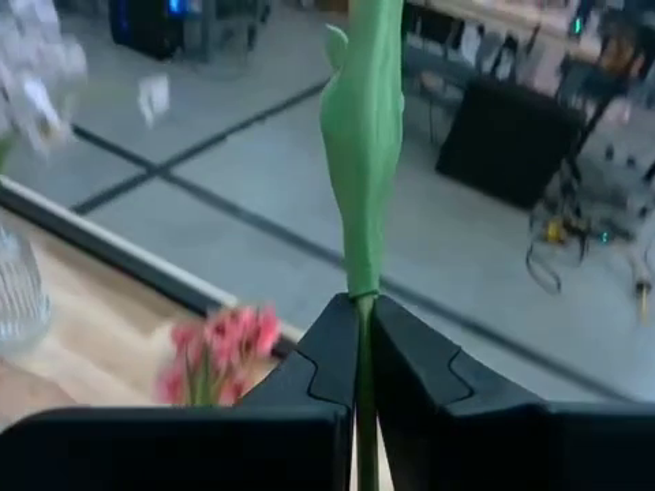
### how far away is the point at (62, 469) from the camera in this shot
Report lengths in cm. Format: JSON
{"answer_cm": 3.5}

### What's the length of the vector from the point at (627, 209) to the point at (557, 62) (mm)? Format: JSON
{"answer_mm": 1057}

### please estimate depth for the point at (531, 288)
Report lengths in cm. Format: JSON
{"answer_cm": 201.7}

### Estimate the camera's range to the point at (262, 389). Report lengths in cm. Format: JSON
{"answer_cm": 6.3}

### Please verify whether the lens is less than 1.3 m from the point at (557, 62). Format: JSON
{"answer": false}

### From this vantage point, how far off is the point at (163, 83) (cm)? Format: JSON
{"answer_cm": 267.5}

